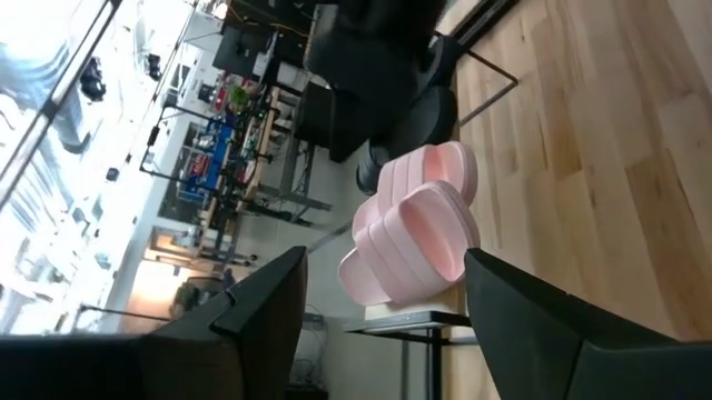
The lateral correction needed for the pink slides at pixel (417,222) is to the right.
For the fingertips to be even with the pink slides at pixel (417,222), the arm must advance 25.1 cm.
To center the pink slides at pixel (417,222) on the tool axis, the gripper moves 5.1 cm to the right and 9.3 cm down.
